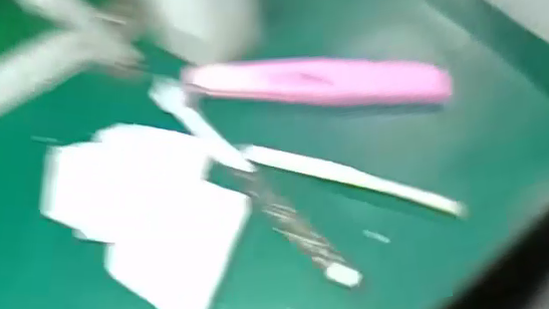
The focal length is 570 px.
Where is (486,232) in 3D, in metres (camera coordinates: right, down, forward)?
(0.171, 0.063, 0.454)

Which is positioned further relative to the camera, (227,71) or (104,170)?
(227,71)

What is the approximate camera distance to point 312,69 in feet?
1.32

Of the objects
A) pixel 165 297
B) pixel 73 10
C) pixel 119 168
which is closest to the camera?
pixel 165 297

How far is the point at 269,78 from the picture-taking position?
1.322 ft

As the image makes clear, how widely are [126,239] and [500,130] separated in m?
0.30

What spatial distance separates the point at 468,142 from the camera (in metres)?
0.46

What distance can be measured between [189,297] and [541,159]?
281 millimetres

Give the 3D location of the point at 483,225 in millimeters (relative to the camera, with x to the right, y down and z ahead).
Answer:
(169, 57, 457)

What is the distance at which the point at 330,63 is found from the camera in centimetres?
40.1

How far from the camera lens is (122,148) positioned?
0.37 m

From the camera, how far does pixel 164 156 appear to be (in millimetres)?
370

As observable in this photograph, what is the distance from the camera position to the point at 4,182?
1.306 feet

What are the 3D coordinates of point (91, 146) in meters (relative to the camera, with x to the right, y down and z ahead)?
(-0.116, -0.005, 0.367)

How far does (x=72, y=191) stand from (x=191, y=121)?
90 millimetres

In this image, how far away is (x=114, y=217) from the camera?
0.35 meters

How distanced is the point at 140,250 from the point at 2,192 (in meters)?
0.12

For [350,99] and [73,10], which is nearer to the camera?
[350,99]

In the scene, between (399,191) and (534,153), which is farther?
(534,153)

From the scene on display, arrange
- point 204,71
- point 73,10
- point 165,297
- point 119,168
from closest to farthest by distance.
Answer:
point 165,297 → point 119,168 → point 204,71 → point 73,10

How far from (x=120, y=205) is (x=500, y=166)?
0.955ft

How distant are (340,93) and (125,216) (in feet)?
0.55

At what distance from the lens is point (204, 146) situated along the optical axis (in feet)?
1.23
